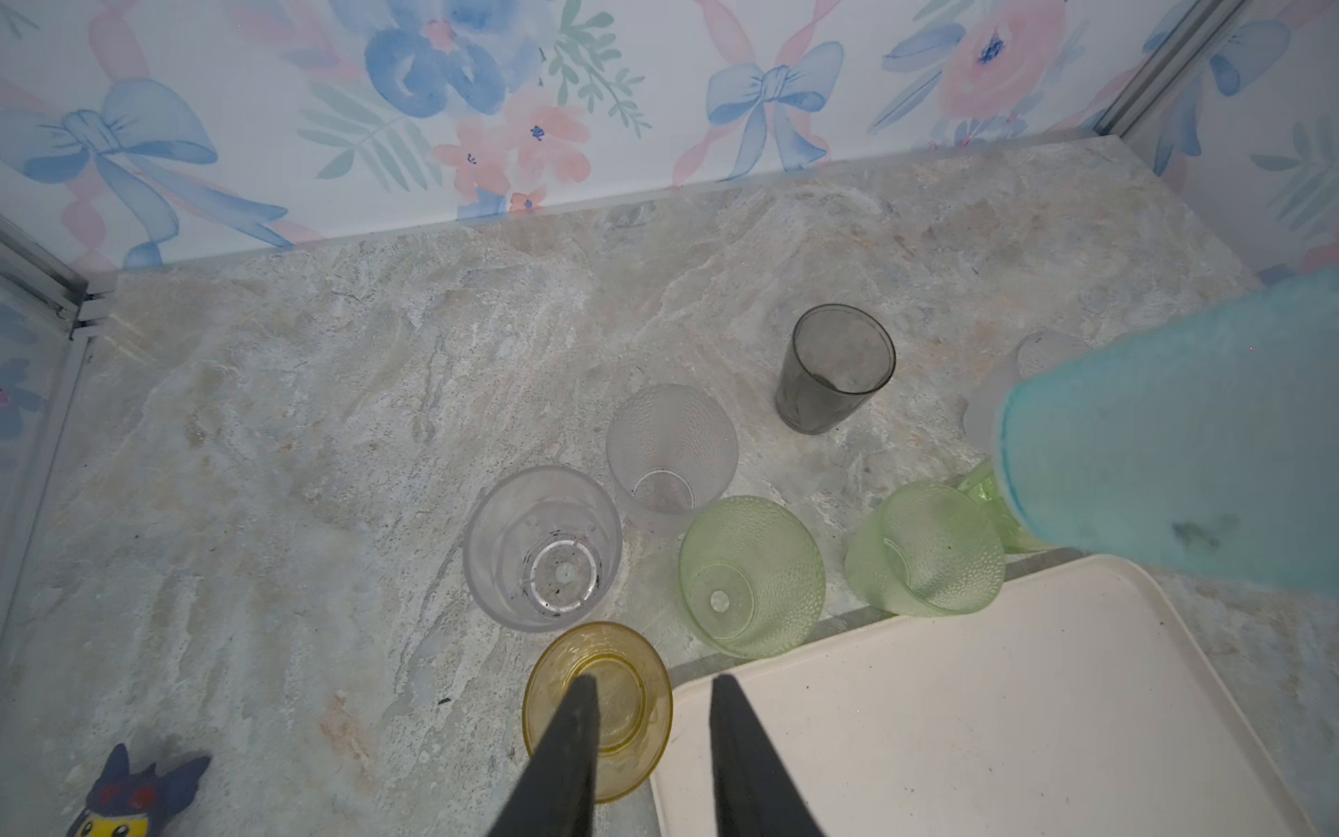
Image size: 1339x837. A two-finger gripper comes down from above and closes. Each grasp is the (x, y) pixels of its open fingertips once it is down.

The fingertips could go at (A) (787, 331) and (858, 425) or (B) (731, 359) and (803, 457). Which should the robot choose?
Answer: A

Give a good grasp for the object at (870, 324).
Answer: [[777, 340], [882, 405]]

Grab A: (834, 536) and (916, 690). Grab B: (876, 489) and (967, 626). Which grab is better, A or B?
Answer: B

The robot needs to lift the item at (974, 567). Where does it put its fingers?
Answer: [[877, 488], [960, 631]]

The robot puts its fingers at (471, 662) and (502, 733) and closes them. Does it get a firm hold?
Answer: No

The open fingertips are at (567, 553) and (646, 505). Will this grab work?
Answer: No

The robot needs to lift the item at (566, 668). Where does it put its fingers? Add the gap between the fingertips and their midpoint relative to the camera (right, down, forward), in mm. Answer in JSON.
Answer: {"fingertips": [[485, 626], [636, 561]], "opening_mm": 90, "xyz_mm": [-56, 89, 271]}

